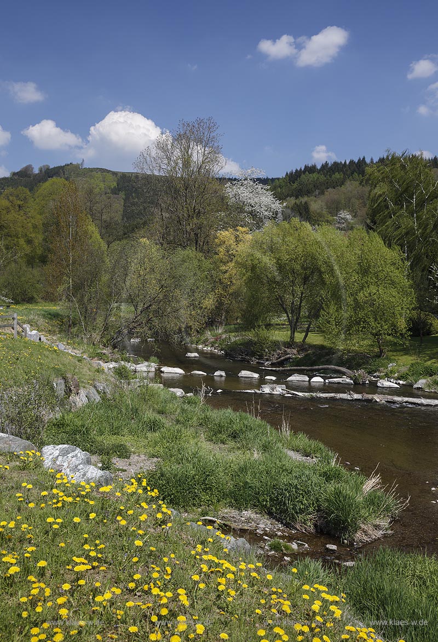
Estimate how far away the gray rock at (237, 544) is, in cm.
546.5
